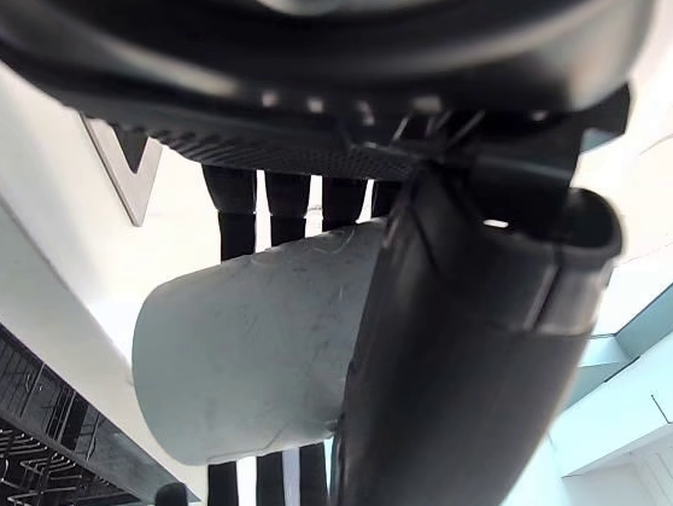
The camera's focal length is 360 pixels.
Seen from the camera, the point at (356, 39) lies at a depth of 4.5 centimetres.
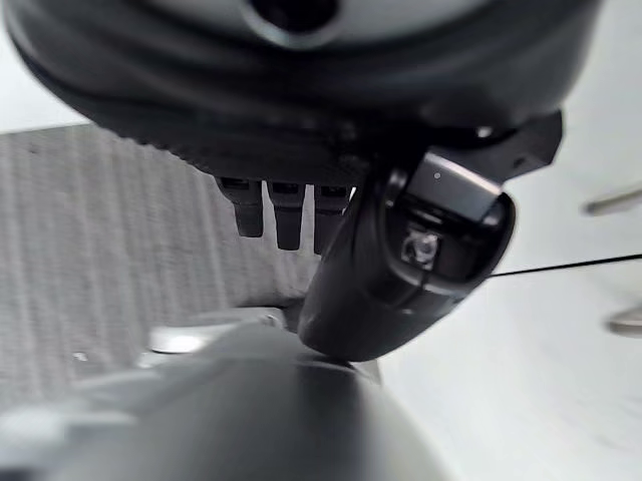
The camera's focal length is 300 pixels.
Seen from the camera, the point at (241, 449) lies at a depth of 7.2 centimetres.
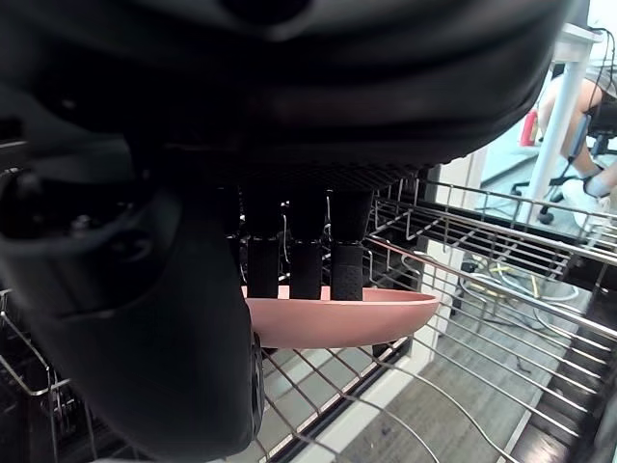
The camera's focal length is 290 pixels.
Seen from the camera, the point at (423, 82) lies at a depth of 6.0 centimetres.
